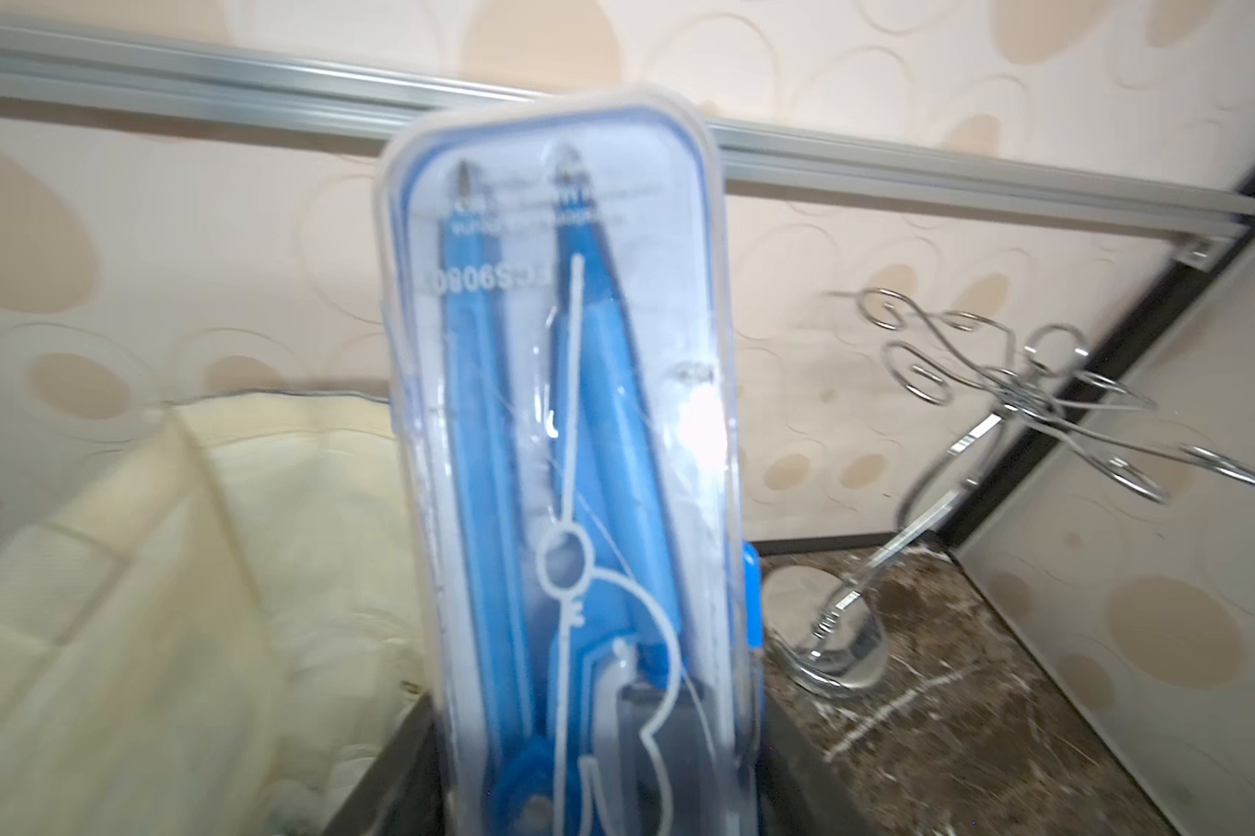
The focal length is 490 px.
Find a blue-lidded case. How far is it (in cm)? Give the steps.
Pixel: (557, 312)
Endpoints: (416, 504), (736, 480)
Size in pixels = sqrt((736 - 416)**2 + (504 - 480)**2) = 321 px
True size ~ 4.3 cm
Distance = focal length * true size / size in pixels = 490 * 4.3 / 321 = 6.6 cm
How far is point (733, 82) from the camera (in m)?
0.33
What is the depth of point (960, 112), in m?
0.37
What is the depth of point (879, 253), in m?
0.43
